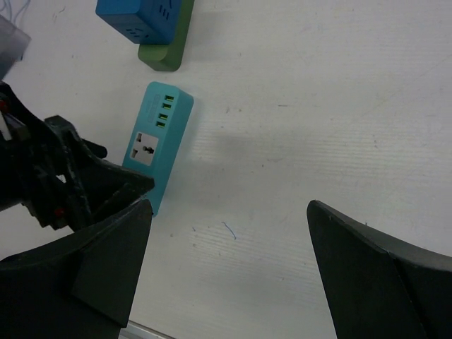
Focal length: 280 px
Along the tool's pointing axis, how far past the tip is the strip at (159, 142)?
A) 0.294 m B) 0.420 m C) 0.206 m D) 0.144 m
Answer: D
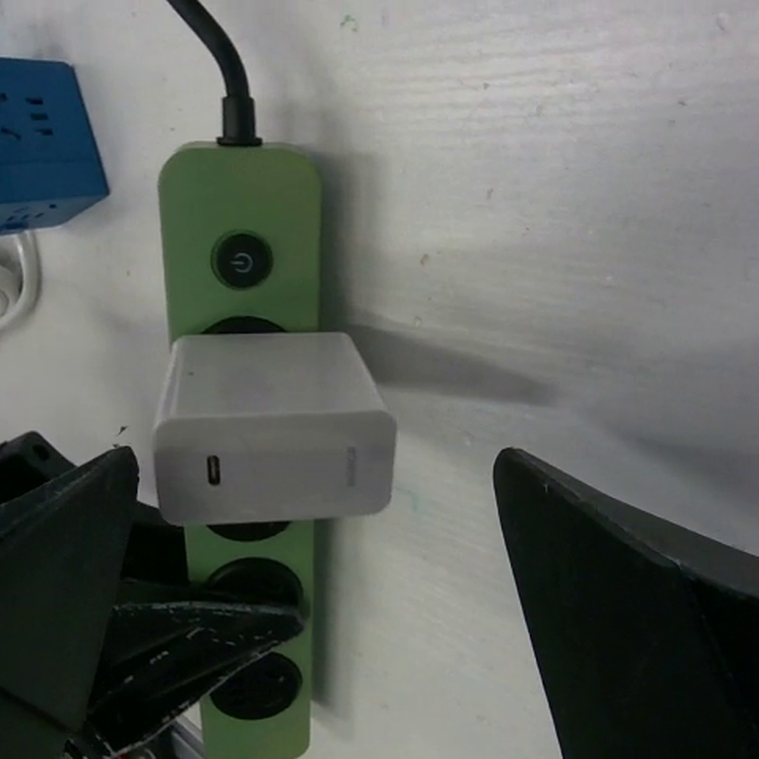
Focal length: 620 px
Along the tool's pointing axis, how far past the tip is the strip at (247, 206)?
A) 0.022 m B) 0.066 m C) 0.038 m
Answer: B
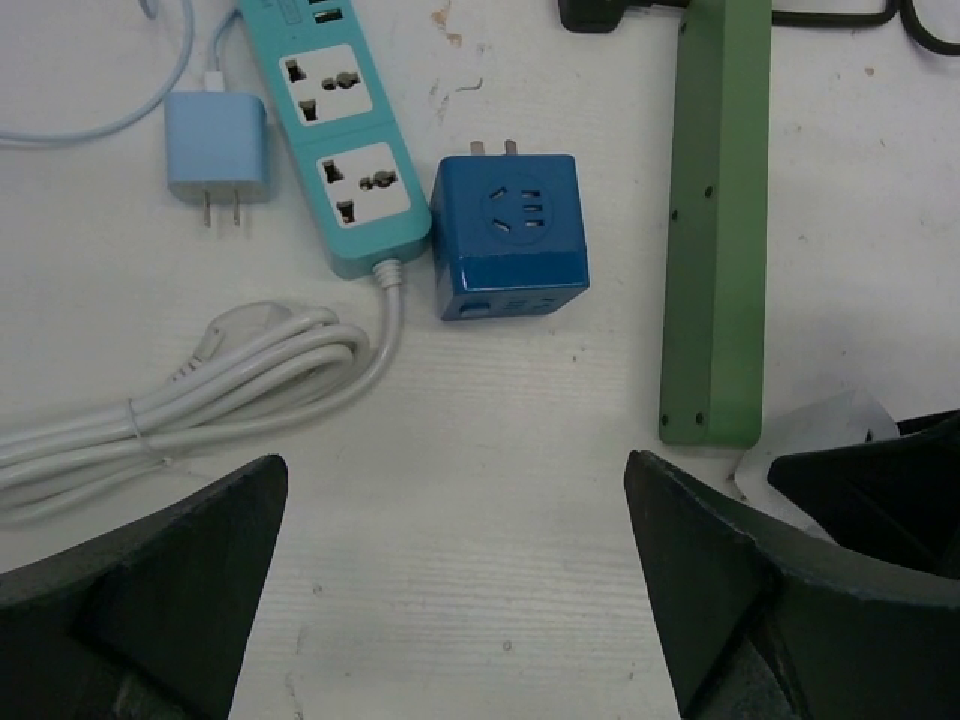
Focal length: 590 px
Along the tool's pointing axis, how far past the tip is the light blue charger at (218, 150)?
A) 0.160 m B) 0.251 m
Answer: A
